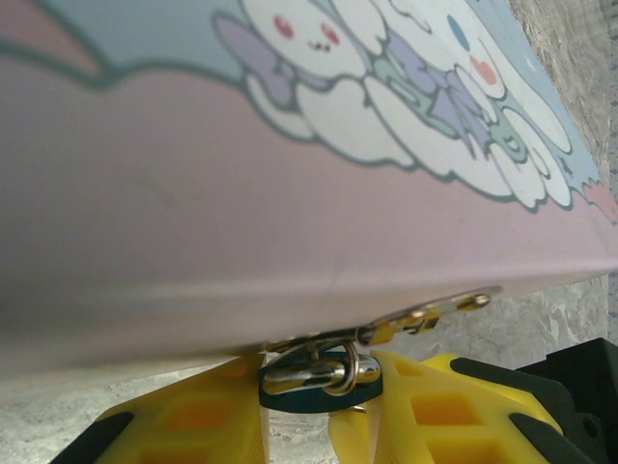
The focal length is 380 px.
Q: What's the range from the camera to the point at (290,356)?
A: around 7.2 cm
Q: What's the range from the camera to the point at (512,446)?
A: around 5.5 cm
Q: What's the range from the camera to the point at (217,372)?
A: around 7.8 cm
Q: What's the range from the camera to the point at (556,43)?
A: around 41.7 cm
